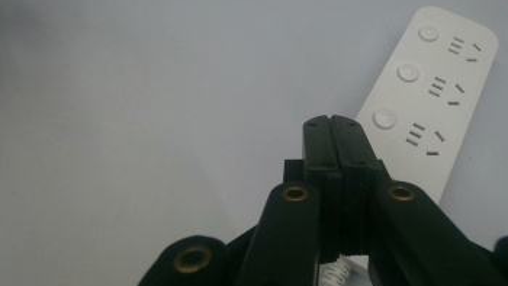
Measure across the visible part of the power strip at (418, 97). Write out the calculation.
Physical span: about 6.6 cm
Opposite edges: (376, 81), (470, 117)
Span in pixels = sqrt((470 - 376)^2 + (117 - 81)^2) = 101 px
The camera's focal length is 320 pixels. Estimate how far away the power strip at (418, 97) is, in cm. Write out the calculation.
Depth = focal length * physical span / span in pixels = 320 * 6.6 / 101 = 20.9 cm
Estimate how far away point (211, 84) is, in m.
0.253
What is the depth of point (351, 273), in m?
0.191
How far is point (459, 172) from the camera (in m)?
0.222
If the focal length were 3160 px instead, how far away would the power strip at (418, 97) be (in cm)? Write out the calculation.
Depth = focal length * physical span / span in pixels = 3160 * 6.6 / 101 = 206.5 cm
